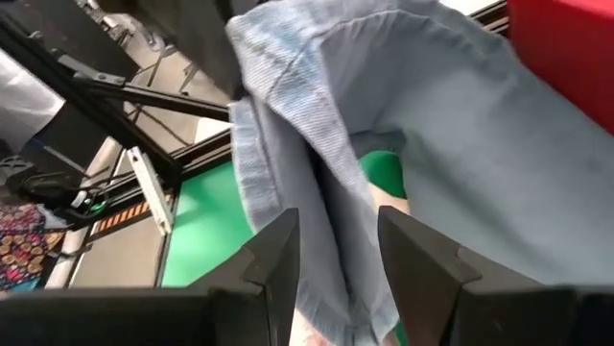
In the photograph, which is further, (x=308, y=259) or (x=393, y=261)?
(x=308, y=259)

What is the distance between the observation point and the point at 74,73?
0.415m

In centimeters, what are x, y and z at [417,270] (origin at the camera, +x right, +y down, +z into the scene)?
(2.7, 2.3, 7.6)

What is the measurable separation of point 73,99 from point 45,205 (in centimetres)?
28.5

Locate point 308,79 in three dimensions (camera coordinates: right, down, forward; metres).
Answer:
(0.001, -0.034, 0.110)

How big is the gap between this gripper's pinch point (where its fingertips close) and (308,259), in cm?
4.6

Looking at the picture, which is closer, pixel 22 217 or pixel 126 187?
pixel 126 187

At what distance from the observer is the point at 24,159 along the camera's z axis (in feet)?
1.855

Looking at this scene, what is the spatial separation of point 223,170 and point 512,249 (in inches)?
17.30

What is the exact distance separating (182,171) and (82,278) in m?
1.781

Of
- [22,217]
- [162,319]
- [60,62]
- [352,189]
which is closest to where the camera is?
[162,319]

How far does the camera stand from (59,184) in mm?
601

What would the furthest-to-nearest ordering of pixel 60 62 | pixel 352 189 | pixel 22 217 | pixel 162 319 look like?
1. pixel 22 217
2. pixel 60 62
3. pixel 352 189
4. pixel 162 319

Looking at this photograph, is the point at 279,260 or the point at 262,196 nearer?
the point at 279,260

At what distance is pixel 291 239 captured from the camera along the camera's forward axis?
0.087 m

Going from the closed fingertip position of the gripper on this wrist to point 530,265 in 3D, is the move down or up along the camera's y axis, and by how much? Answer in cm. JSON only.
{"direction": "down", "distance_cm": 5.4}

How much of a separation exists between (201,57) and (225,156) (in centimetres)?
44.7

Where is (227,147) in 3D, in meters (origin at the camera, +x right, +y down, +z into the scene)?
(-0.143, -0.049, 0.569)

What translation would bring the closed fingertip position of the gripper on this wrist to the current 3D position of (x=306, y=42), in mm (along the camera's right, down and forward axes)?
(-10, -66, 3)

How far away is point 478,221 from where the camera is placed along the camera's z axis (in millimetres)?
284

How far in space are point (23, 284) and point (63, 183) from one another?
1.742 m

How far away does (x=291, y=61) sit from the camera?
109 millimetres

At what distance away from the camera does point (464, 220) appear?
292mm

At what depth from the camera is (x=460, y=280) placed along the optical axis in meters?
0.062

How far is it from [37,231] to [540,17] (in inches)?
100.69

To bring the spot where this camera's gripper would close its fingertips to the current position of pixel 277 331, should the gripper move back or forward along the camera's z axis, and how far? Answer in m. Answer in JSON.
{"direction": "back", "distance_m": 0.029}

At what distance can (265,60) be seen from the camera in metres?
0.111
